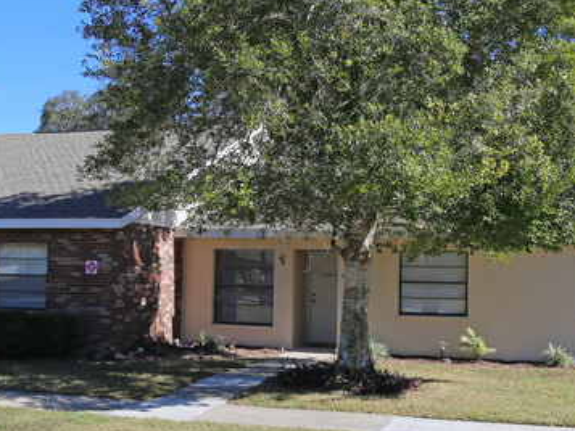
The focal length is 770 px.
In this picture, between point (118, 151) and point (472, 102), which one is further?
point (118, 151)

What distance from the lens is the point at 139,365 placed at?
1372 cm

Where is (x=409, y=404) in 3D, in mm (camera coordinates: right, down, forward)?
(1632, 2515, 10120)

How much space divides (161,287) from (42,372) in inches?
139

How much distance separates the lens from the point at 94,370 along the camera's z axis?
13.2 m

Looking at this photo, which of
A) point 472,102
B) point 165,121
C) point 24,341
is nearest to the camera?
point 472,102

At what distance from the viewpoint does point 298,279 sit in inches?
646

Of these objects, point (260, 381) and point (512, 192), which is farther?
point (260, 381)

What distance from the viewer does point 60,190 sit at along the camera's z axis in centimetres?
1683

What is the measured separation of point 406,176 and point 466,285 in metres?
6.98

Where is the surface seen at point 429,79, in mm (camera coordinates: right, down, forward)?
(1768, -1690, 9531)

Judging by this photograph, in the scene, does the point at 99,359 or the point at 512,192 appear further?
the point at 99,359

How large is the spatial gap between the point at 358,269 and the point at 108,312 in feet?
18.4

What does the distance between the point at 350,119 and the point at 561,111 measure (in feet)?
9.67

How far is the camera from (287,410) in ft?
32.3

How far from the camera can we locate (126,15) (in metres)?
11.6

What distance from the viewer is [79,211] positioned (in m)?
15.3

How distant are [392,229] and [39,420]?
244 inches

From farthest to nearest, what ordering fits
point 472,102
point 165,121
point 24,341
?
point 24,341, point 165,121, point 472,102

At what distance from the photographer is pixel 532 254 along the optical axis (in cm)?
1460

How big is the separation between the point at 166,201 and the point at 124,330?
525 cm

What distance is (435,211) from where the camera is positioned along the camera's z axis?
968 centimetres

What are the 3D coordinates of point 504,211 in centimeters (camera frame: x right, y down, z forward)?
(294, -5, 1030)
